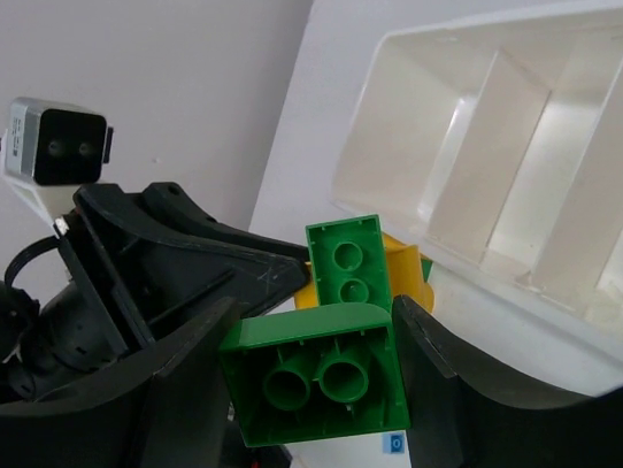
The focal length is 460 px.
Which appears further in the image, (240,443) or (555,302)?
(240,443)

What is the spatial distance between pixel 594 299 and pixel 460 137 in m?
0.184

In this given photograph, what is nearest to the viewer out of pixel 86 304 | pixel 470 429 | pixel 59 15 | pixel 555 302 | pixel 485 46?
pixel 470 429

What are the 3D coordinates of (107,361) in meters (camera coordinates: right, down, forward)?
(-0.115, 0.072, 0.259)

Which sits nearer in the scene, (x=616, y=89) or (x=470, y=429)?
(x=470, y=429)

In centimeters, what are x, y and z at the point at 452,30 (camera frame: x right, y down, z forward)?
(9.1, -13.1, 29.0)

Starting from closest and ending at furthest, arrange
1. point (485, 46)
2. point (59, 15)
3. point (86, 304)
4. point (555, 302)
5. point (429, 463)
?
1. point (429, 463)
2. point (555, 302)
3. point (86, 304)
4. point (485, 46)
5. point (59, 15)

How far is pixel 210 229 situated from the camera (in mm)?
249

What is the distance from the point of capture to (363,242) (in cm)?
19.5

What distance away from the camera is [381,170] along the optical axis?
1.286 ft

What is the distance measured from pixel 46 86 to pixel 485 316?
693 millimetres

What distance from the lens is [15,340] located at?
0.848 ft

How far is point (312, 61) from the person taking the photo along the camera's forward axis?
0.707m

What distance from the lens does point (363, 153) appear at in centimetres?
38.3

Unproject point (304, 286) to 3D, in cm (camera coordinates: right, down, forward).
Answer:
(-0.3, 2.4, 20.5)

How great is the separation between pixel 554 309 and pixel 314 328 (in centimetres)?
12.4

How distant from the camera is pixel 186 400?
0.094 metres

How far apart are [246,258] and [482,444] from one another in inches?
6.32

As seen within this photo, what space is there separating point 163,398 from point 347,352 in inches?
1.91

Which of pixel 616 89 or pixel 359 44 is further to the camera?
pixel 359 44

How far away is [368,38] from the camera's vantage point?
570mm

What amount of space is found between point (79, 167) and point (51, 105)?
3.5 cm

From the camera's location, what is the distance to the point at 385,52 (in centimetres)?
36.3
